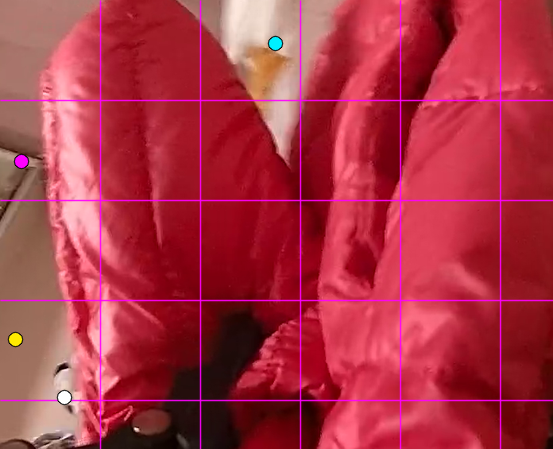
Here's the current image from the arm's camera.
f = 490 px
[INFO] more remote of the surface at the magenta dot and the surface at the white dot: surface at the magenta dot
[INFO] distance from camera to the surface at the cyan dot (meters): 0.79
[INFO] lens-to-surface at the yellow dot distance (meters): 1.65
